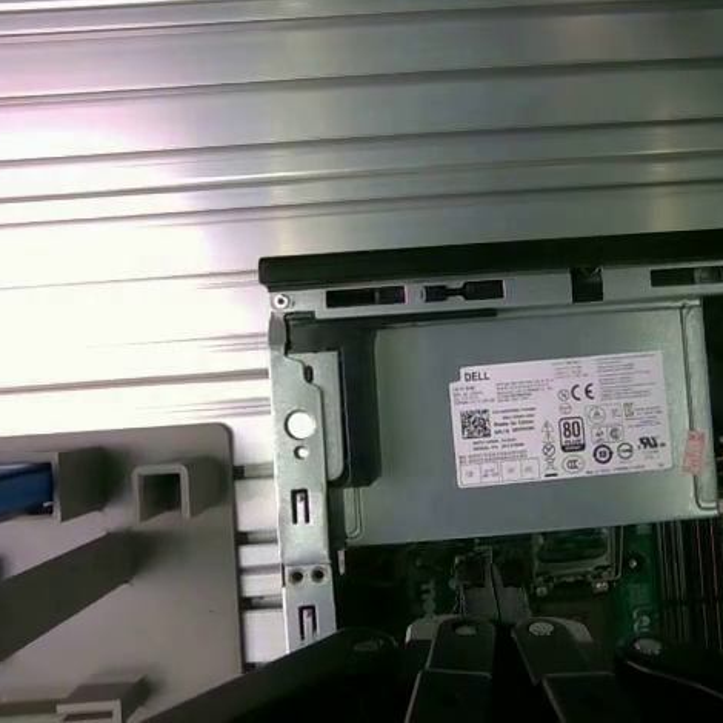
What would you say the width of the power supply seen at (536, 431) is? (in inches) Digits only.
3.1

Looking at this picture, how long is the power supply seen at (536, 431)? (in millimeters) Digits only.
118

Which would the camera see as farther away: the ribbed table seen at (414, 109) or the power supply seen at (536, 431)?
ribbed table

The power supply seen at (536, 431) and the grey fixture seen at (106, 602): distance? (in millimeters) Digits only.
296

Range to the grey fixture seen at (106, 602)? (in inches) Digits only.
14.1

